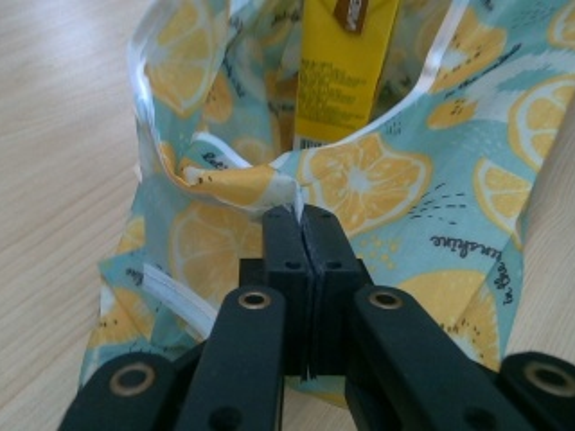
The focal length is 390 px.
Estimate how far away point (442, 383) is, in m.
0.05
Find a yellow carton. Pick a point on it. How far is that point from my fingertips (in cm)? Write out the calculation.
Where the fingertips would meet: at (290, 237), depth ≈ 11.2 cm
Yellow carton: at (345, 24), depth ≈ 17.7 cm
Forward = object depth - fingertip depth = 17.7 - 11.2 = 6.5 cm
Right of the fingertips ≈ 3.2 cm
Down from the fingertips ≈ -9.4 cm
Total distance = √(forward² + right² + down²) = √(6.5² + 3.2² + (-9.4)²) = 11.9 cm
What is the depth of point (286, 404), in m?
0.16
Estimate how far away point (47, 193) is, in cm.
23.4
